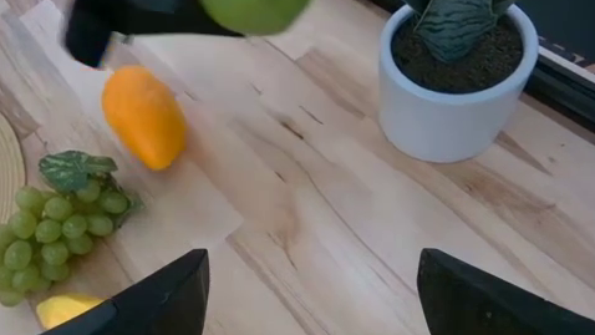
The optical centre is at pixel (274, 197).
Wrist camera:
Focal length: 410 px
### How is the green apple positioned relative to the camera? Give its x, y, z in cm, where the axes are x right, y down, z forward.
(-1.1, -9.5, 19.5)

